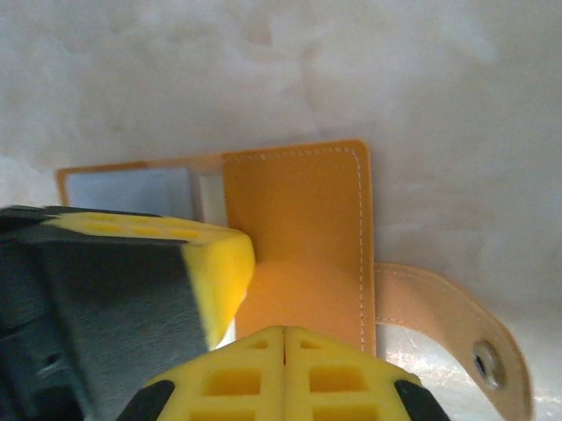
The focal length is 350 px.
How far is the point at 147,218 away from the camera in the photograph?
0.413 ft

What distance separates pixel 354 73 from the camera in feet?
0.361

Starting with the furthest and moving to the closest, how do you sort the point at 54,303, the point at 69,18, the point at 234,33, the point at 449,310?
1. the point at 69,18
2. the point at 234,33
3. the point at 449,310
4. the point at 54,303

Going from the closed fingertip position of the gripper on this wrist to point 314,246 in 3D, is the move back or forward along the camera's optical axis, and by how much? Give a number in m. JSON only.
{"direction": "forward", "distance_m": 0.029}

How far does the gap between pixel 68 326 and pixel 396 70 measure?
114mm

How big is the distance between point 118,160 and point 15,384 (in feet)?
0.361

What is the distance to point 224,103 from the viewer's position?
0.135m

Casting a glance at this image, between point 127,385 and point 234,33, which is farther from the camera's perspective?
point 234,33

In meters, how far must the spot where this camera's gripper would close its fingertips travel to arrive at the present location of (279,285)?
0.039

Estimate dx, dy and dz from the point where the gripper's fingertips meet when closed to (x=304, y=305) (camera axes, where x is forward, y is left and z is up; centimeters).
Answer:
(3.4, -0.8, 0.2)

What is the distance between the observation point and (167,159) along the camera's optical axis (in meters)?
0.154

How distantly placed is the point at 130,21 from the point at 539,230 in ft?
0.573

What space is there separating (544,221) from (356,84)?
6.7cm

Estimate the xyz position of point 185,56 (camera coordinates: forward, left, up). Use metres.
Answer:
(0.140, 0.039, 0.065)

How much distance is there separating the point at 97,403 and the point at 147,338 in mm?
20

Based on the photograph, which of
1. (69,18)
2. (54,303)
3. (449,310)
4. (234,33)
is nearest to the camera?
(54,303)

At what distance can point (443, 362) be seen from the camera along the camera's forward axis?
0.362ft

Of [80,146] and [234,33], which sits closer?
[234,33]

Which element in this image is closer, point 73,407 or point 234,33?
point 73,407

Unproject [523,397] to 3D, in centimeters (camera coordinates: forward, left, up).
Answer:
(9.8, -7.0, -5.3)

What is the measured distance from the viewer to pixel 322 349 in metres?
0.076

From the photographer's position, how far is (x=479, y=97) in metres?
0.095

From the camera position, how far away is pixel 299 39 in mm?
117

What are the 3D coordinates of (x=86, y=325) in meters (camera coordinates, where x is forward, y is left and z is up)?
(0.085, 0.049, -0.028)

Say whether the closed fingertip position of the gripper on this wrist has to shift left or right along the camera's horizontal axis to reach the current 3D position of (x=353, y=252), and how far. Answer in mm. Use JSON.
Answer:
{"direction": "right", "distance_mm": 24}

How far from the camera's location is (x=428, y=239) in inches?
4.22

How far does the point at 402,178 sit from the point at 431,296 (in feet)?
0.124
